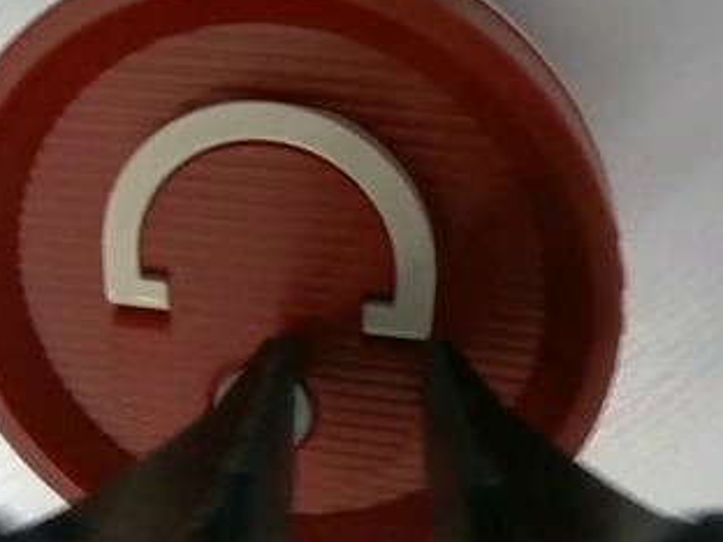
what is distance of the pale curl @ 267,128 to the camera 14.4 centimeters.
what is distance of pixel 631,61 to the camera 19.1 centimeters.
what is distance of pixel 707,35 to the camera 18.8 centimeters.
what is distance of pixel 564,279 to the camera 14.8 centimeters.
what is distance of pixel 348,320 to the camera 15.4 centimeters.
